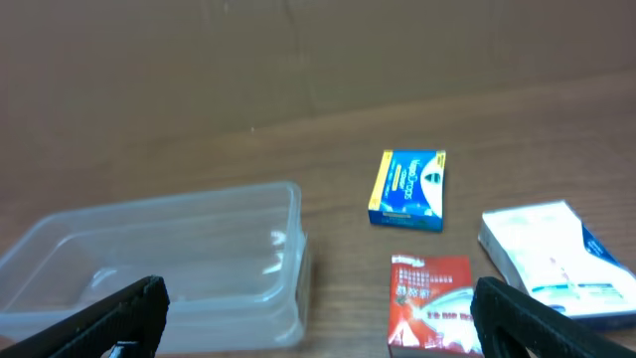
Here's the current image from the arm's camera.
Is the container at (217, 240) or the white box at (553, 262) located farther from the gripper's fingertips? container
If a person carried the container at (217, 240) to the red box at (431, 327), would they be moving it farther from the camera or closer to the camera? closer
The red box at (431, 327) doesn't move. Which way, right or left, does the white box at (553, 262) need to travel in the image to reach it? left
